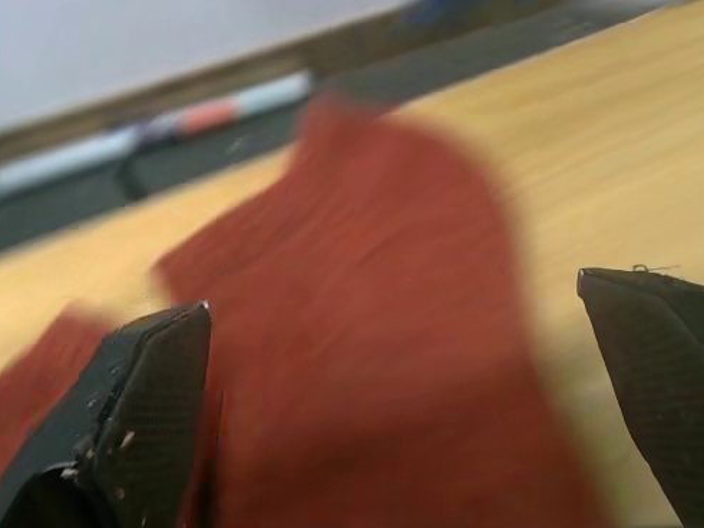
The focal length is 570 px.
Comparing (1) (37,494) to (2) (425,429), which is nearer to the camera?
(1) (37,494)

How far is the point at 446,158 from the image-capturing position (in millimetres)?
174

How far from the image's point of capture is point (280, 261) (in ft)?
0.544

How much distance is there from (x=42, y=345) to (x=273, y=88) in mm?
900

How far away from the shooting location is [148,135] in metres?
0.974

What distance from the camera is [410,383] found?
0.140 m

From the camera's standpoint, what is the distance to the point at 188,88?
984 millimetres

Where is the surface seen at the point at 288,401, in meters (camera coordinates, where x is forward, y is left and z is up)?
(0.144, 0.016, -0.035)

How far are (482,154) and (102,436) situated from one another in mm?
139

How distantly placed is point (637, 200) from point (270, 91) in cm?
91.1

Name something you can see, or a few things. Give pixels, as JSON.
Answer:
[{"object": "red sock", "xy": [369, 347]}]

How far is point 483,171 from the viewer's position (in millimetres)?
169

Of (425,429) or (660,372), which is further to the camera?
(425,429)

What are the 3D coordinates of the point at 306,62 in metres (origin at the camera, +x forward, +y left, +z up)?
(1.018, 0.081, 0.360)

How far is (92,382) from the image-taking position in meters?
0.072

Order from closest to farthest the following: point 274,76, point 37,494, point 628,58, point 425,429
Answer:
point 37,494, point 425,429, point 628,58, point 274,76

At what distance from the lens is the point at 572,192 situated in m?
0.162

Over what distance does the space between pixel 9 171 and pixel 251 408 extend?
3.268 ft
